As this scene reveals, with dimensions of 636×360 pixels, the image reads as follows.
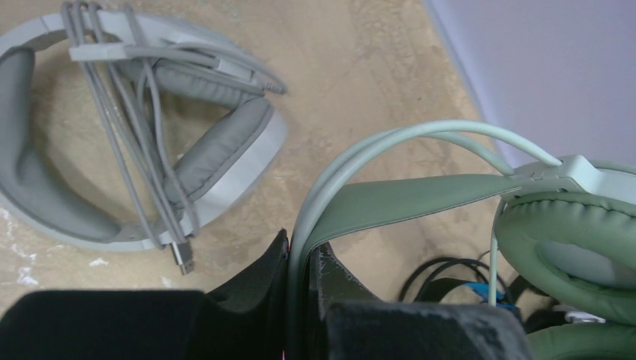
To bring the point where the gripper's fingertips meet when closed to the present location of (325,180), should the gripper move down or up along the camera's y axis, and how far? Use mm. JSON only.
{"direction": "up", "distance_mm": 26}

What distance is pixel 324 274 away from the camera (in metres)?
0.092

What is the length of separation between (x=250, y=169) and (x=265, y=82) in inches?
3.00

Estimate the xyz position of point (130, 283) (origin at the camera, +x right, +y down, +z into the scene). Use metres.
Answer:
(-0.176, 0.091, 0.291)

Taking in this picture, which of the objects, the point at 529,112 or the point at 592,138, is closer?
the point at 592,138

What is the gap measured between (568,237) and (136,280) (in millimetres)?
331

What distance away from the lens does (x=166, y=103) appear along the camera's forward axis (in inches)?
11.57

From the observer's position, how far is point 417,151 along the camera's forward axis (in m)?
0.425

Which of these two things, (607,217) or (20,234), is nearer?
(607,217)

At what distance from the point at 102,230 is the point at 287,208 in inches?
6.65

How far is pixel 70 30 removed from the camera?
0.197m

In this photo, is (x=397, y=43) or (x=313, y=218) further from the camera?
(x=397, y=43)

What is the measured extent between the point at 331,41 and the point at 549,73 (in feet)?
0.885

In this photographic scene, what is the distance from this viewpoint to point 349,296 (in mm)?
74

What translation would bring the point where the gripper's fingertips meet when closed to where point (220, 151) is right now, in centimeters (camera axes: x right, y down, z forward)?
(-6.3, -4.6, 7.4)

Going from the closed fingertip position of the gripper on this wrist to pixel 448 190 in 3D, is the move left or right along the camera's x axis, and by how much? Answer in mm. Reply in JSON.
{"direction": "right", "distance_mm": 62}

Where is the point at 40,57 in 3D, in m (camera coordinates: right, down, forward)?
(-0.224, -0.100, 0.253)

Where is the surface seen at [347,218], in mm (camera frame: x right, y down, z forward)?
(10, 14, 125)

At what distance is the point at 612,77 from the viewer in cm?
34.6

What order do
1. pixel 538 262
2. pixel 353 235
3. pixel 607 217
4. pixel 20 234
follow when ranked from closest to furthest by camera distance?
pixel 607 217, pixel 538 262, pixel 20 234, pixel 353 235

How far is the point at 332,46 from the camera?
0.363m

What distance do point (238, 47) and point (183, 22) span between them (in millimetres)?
40

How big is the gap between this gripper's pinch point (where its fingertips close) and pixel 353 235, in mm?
250

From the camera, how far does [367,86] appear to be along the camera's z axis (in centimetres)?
38.6

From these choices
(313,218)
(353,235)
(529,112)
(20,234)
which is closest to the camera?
(313,218)

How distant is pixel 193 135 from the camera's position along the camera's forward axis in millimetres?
305

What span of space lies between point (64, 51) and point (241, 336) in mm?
317
